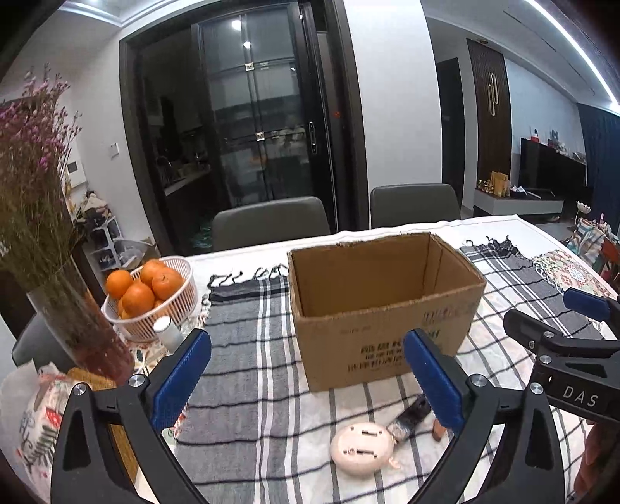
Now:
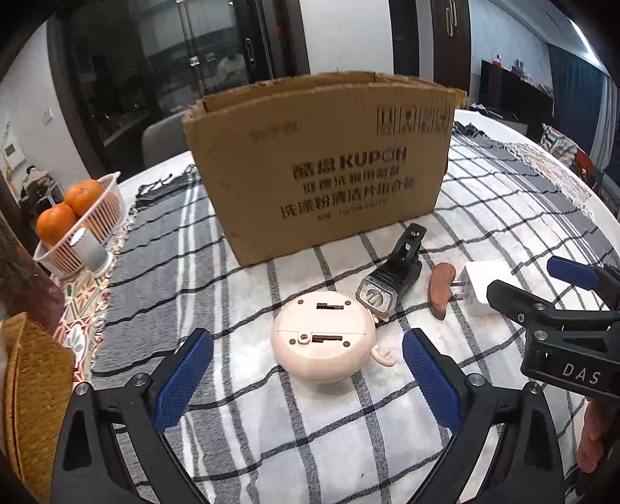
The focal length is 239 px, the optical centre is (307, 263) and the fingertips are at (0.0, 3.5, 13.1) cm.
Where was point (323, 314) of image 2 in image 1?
[365, 438]
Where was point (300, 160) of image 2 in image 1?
[368, 344]
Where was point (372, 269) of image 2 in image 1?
[400, 407]
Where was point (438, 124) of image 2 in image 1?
[467, 310]
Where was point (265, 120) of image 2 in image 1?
[351, 325]
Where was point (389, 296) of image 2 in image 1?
[405, 431]
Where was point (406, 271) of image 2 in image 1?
[420, 415]
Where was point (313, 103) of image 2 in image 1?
[384, 316]
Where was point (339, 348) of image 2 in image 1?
[371, 458]
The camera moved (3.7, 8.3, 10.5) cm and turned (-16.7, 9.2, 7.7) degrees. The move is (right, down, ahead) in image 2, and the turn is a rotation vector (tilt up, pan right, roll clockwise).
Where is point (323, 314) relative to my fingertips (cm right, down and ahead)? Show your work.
Match in image 1: (365, 438)
Lens distortion: too large to triangulate
Estimated depth ≈ 15.5 cm
Right of the camera = (x − centre x) × depth / focal length = (323 − 307) × 15.5 / 239 = 1.0 cm
Down from the camera = (y − centre y) × depth / focal length = (314 − 263) × 15.5 / 239 = 3.3 cm
From the fingertips = (right, down, depth) − fingertips = (1.0, 3.3, 15.5) − (0.0, 3.5, 13.1) = (1.0, -0.2, 2.4) cm
Between the fingers? no
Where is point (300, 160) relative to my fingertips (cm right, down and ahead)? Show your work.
Match in image 1: (368, 344)
Lens distortion: too large to triangulate
Estimated depth ≈ 16.5 cm
Right of the camera ≈ -0.5 cm
Down from the camera ≈ -7.6 cm
From the fingertips = (right, down, depth) − fingertips = (-0.5, -7.6, 16.5) − (0.0, 3.5, 13.1) = (-0.5, -11.1, 3.4) cm
Between the fingers? no
